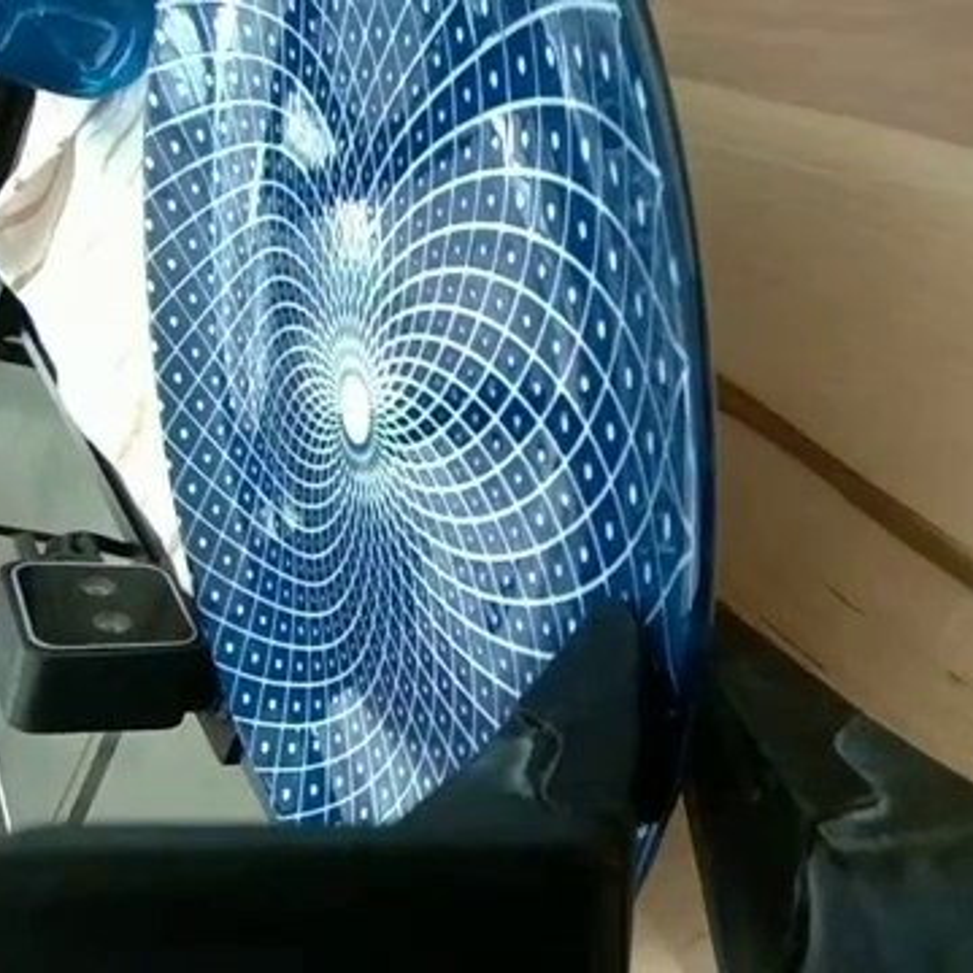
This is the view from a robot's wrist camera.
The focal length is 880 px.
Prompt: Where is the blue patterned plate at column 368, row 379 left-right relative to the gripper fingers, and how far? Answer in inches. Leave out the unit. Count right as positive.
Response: -2.2

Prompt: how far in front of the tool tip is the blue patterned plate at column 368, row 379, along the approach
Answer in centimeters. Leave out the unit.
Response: 8.2

